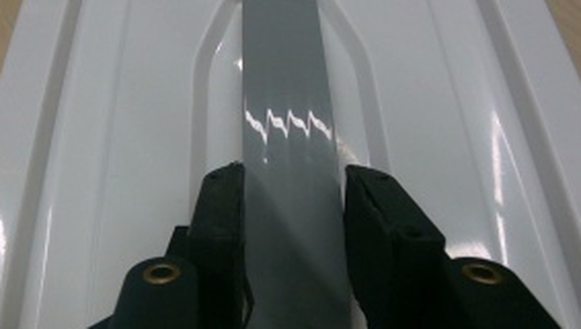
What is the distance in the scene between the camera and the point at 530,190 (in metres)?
0.126

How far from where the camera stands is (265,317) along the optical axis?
8.8 cm

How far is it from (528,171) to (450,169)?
20 mm

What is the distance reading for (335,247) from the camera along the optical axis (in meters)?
0.096

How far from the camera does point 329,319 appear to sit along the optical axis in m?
0.089

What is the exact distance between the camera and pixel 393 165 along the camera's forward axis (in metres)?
0.131

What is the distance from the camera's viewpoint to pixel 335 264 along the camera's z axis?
0.308 feet

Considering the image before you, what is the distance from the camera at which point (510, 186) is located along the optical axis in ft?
0.422

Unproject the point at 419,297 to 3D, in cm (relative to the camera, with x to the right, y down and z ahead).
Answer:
(2.1, 2.1, 7.3)

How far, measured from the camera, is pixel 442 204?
125 mm

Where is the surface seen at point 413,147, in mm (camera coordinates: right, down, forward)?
(36, -5, 136)

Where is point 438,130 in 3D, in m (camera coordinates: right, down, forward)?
(0.045, -0.010, 0.140)

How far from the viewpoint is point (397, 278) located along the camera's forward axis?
0.233 ft
